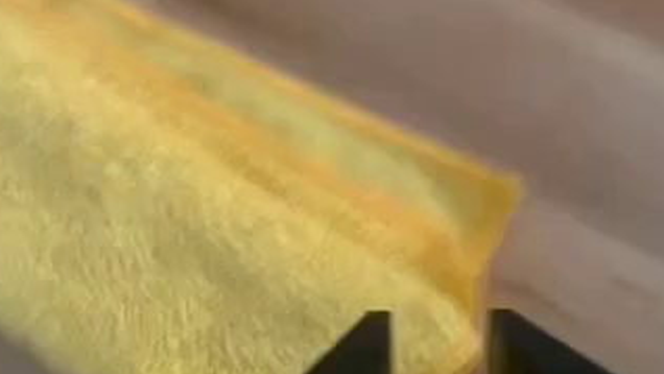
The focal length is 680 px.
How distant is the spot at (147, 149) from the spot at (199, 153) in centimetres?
~1.2 cm

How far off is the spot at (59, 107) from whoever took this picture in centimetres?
17.3 cm, roughly.

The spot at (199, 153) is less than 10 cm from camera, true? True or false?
false

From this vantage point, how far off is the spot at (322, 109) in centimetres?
The camera is 17.4 cm from the spot at (322, 109).

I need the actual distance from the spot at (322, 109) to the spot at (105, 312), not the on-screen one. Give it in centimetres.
approx 7.2 cm

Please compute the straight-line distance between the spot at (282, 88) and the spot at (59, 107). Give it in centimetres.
I'd say 5.5 cm.

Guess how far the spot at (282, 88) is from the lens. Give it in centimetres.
The camera is 17.8 cm from the spot at (282, 88).

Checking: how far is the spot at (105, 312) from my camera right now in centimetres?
Around 16.7 cm.

